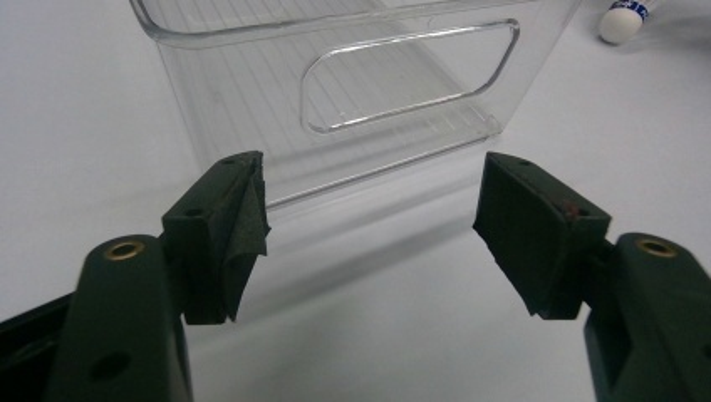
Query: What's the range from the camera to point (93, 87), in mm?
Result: It's about 181 millimetres away.
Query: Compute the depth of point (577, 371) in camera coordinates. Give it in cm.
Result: Roughly 13.2 centimetres from the viewpoint.
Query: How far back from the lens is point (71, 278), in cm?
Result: Its depth is about 12.6 centimetres.
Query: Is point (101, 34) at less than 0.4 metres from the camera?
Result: Yes
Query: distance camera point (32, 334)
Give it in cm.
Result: It's about 6.2 centimetres away.
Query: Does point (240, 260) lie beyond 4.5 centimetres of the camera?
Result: Yes
